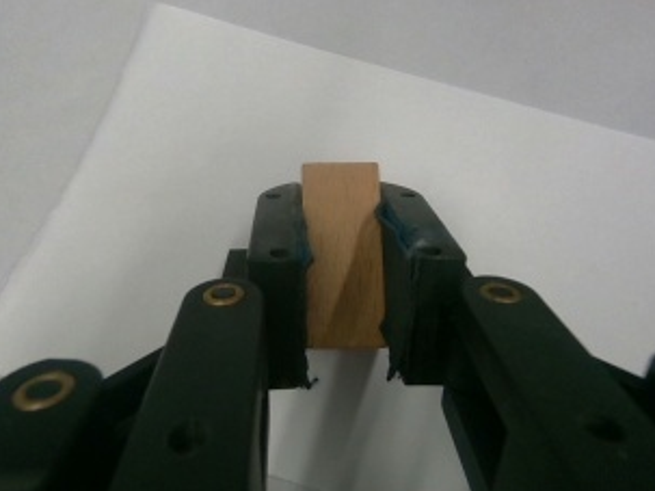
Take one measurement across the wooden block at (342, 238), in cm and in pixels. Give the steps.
Actual size: about 3.9 cm
Edges: (339, 164), (347, 347)
Size in the image = sqrt((347 - 339)^2 + (347 - 164)^2) = 183 px
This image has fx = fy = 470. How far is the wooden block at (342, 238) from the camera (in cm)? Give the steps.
Depth = focal length * actual size / size in the image = 470 * 3.9 / 183 = 10.0 cm
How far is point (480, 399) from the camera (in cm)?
7.6
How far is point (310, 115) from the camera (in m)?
0.121
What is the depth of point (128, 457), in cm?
4.9
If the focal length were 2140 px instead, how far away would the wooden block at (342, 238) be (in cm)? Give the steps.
Depth = focal length * actual size / size in the image = 2140 * 3.9 / 183 = 45.6 cm
